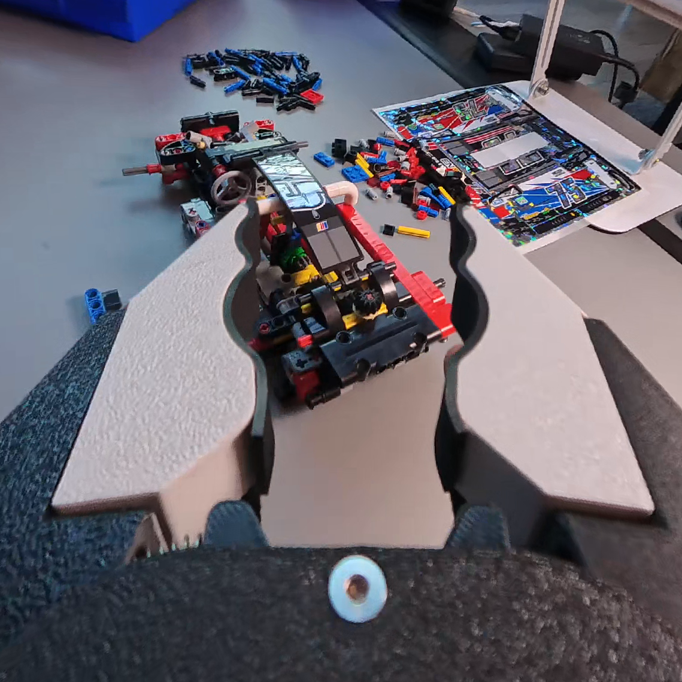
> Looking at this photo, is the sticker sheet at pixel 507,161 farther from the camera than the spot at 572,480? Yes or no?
Yes.
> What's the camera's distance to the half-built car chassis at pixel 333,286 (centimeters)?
I'd estimate 22.9cm.
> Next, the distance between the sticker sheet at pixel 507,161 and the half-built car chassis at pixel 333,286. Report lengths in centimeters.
26.8cm or so.
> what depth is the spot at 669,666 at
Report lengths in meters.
That's 0.050m.
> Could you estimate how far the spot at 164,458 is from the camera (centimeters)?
Close to 7.1cm.
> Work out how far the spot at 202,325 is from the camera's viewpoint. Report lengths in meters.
Estimated at 0.090m.
